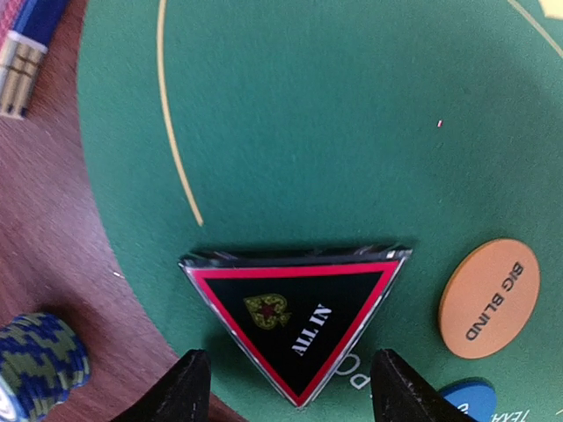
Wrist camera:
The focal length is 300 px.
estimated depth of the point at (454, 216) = 9.0 cm
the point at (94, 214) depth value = 9.4 cm
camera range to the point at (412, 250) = 9.1 cm
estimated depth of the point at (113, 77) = 8.6 cm
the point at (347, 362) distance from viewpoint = 9.6 cm
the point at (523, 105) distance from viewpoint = 8.4 cm
